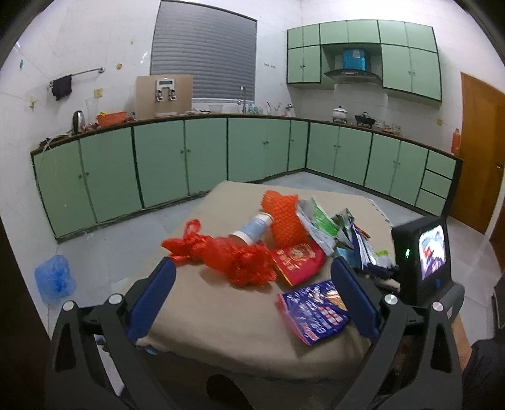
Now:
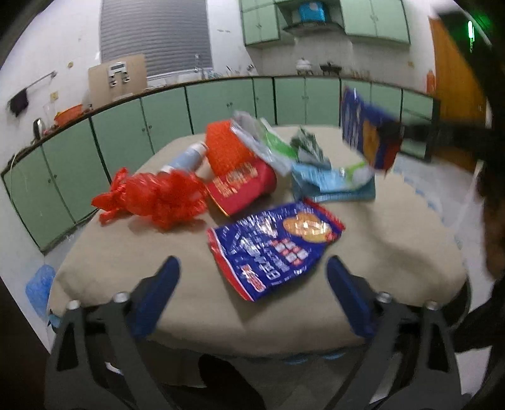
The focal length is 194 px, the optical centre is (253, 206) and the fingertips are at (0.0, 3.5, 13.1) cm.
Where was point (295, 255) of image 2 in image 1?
[334, 319]
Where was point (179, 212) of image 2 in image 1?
[254, 277]
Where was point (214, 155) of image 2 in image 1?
[278, 228]
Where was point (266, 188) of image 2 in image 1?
[319, 267]
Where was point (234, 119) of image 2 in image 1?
[298, 203]
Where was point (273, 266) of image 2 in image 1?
[321, 324]
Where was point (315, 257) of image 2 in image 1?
[346, 321]
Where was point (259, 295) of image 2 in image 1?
[313, 342]
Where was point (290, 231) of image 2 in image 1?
[331, 301]
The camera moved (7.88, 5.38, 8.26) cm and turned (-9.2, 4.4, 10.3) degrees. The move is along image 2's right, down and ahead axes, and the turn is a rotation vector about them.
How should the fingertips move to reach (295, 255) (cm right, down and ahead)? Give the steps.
Same point in image 1: (334, 319)
Lens distortion: too large to triangulate
Depth by eye ≈ 16.0 cm
Right of the camera ≈ 3.6 cm
Down from the camera ≈ 4.2 cm
From the fingertips = (right, down, depth) − fingertips = (3.6, 4.2, 16.0) − (0.0, 3.5, 13.1) = (3.6, 0.7, 2.9) cm
Between the fingers? no
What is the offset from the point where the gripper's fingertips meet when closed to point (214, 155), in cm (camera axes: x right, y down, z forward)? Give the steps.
Same point in image 1: (278, 228)
Lens distortion: small
With the camera's turn undone = (278, 228) rotated by (9.2, -4.4, -10.3) degrees = (264, 193)
Shift in x = 264 − 214 = 50 px
Pixels from centre = 264 − 253 = 11 px
Depth = (focal length × move right − pixels from centre × move ahead) / shift = (194 × 7.88 − 11 × 8.26) / 50 = (1528.72 − 90.86) / 50 = 1437.86 / 50 = 28.8 cm
Right of the camera ≈ -6.0 cm
Down from the camera ≈ -7.9 cm
From the fingertips = (right, down, depth) − fingertips = (-6.0, -7.9, 28.8) − (0.0, 3.5, 13.1) = (-6.0, -11.4, 15.7) cm
Between the fingers? no
